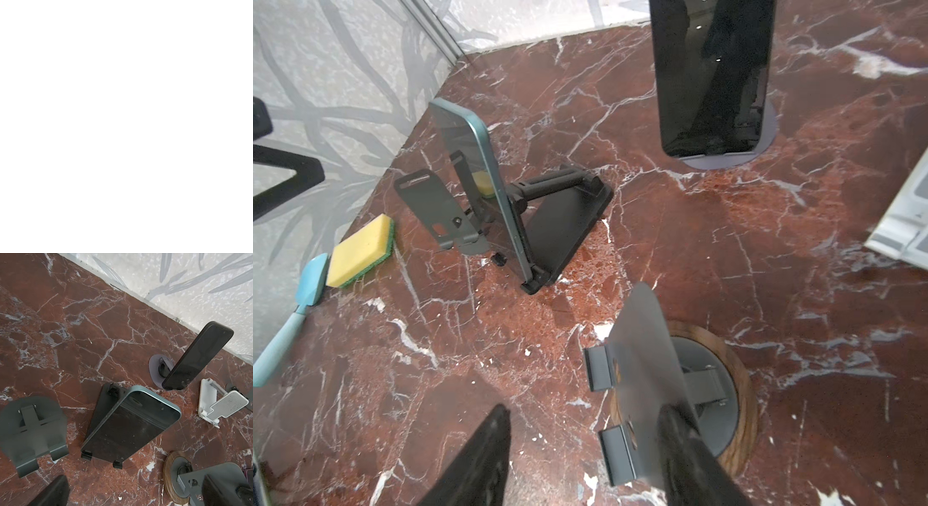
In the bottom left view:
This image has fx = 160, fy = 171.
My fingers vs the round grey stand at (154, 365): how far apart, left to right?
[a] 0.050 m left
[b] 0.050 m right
[b]
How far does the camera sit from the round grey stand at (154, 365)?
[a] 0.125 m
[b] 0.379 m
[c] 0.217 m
[b]
